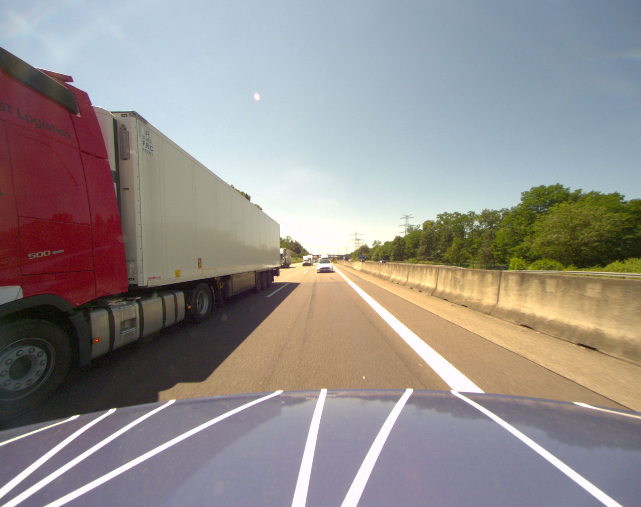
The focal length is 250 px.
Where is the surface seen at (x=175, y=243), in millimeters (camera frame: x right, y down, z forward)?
(-3007, -189, 5307)

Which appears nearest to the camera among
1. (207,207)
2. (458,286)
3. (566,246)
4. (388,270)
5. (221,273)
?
(207,207)

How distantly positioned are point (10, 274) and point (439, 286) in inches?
409

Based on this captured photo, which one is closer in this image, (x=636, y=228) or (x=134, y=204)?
(x=134, y=204)

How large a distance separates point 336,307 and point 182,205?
5.34 m

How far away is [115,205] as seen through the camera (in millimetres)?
3927

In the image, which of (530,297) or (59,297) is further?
(530,297)

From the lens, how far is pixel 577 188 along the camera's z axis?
68426 millimetres

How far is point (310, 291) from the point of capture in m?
12.8

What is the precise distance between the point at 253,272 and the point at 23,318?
8.17 meters

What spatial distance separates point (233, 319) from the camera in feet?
23.5

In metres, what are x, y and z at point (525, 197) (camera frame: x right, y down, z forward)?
(64.72, -17.57, 79.64)

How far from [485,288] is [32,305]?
28.5 feet

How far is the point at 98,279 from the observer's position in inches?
140

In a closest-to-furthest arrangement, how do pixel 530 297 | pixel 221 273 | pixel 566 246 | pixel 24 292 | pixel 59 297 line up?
1. pixel 24 292
2. pixel 59 297
3. pixel 530 297
4. pixel 221 273
5. pixel 566 246

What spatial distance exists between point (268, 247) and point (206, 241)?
23.7 feet

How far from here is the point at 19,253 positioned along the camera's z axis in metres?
2.66

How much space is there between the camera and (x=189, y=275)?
18.9ft

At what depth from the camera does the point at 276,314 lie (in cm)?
757

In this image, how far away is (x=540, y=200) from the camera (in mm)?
73589

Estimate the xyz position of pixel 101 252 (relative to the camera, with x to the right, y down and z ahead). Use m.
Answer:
(-3.13, 0.00, 3.66)

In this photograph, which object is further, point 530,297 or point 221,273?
point 221,273

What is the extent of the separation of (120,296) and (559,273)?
136 feet
